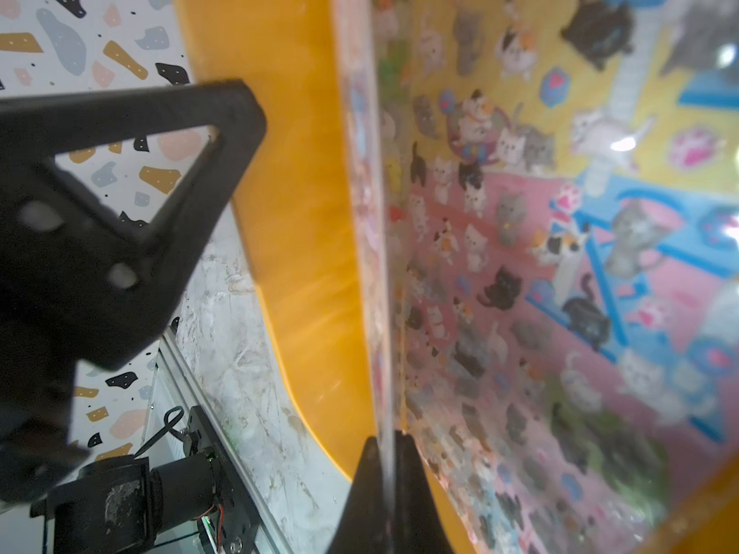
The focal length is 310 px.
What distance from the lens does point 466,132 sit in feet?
0.306

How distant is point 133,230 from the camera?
0.324 ft

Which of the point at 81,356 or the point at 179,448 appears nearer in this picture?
the point at 81,356

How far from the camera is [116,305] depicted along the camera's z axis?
0.300ft

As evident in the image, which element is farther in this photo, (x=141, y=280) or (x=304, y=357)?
(x=304, y=357)

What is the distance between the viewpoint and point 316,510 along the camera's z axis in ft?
0.917

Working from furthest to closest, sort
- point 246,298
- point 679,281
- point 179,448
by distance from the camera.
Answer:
1. point 179,448
2. point 246,298
3. point 679,281

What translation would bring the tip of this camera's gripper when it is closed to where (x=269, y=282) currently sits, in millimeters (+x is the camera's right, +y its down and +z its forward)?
(-50, -48, 45)

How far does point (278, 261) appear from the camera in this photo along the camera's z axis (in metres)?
0.137

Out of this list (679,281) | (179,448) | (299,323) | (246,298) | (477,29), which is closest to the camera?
(679,281)

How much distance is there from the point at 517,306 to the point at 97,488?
1.360 ft

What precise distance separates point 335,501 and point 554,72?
0.302m

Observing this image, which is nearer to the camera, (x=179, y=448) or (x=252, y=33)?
(x=252, y=33)

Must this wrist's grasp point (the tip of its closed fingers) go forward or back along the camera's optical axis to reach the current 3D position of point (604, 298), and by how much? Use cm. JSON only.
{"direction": "back", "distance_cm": 2.1}

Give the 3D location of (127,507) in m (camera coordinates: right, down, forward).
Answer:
(-0.237, 0.212, 0.325)

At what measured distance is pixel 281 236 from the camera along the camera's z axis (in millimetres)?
134

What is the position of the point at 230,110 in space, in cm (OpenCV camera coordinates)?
(-4.2, -4.7, 9.8)

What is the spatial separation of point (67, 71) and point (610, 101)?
0.635 meters

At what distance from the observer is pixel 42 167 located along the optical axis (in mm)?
76

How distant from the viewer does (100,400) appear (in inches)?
23.52

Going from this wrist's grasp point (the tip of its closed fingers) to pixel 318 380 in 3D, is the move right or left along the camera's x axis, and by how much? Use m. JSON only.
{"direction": "left", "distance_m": 0.035}

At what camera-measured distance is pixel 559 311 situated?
86 mm

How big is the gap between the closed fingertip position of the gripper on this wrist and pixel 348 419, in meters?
0.091

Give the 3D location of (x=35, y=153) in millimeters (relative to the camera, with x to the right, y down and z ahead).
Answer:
(-73, -25, 74)

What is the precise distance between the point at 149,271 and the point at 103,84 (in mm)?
546

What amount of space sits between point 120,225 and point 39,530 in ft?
1.142

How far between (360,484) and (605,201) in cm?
8.3
